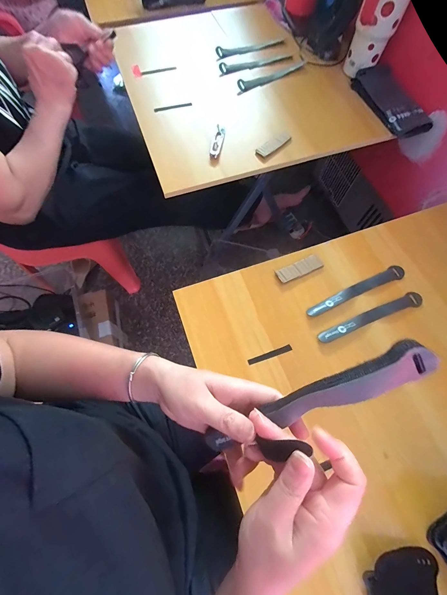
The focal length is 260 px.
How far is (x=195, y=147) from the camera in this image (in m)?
0.547

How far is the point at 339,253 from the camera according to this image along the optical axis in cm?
49.0

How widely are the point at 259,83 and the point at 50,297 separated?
84.9 cm

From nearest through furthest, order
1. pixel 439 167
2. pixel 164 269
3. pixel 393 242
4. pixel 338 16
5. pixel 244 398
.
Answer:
pixel 244 398 < pixel 393 242 < pixel 439 167 < pixel 338 16 < pixel 164 269

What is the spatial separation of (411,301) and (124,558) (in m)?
0.519

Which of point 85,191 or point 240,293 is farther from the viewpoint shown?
point 85,191

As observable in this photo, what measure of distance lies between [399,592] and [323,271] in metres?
0.431

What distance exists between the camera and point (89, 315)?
803 mm

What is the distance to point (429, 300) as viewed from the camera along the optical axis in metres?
0.467

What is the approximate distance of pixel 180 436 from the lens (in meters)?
0.449

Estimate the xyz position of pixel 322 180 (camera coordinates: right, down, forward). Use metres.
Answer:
(0.449, -0.532, 1.173)

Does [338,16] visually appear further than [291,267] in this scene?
Yes

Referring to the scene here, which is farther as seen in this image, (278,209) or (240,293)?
(278,209)

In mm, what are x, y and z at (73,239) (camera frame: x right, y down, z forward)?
(-400, -155, 689)

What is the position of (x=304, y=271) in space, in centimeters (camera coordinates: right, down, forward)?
(14.5, -4.7, 46.4)

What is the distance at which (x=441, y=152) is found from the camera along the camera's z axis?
2.018 feet

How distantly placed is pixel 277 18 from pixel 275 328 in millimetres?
1101

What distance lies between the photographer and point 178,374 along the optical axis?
24.7 centimetres

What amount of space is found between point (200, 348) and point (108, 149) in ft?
2.035

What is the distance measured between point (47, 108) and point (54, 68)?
71 mm

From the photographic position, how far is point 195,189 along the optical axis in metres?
0.507

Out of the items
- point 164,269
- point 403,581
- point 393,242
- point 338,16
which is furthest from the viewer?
point 164,269

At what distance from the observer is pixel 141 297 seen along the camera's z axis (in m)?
0.991
